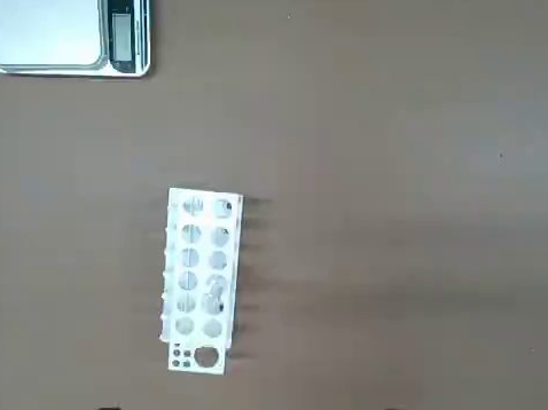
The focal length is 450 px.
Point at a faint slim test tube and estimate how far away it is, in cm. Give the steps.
Position in the image: (212, 293)
Endpoints: (215, 278), (215, 313)
Size in the image = 313 - 278 = 35 px
Actual size: about 4.2 cm
Depth = focal length * actual size / size in the image = 450 * 4.2 / 35 = 54.0 cm
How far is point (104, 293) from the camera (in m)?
0.630
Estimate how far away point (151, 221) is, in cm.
61.3
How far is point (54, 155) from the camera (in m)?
0.595
